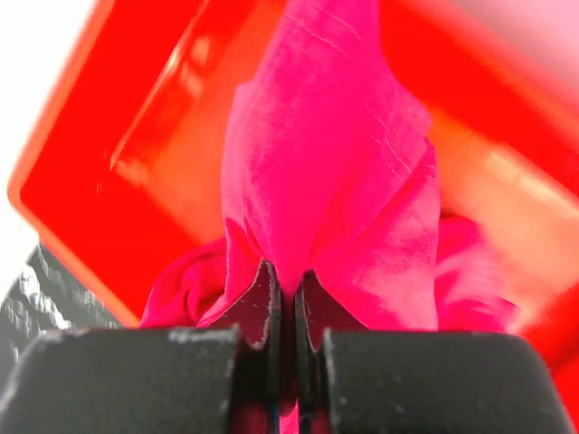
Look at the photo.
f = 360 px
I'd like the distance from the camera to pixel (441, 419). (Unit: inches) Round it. 1 inch
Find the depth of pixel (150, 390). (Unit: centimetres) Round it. 3 centimetres
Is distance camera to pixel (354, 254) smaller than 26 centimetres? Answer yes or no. yes
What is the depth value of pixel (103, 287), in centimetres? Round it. 27 centimetres
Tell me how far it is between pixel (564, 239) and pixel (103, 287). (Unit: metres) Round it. 0.34 metres
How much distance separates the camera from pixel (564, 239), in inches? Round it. 10 inches
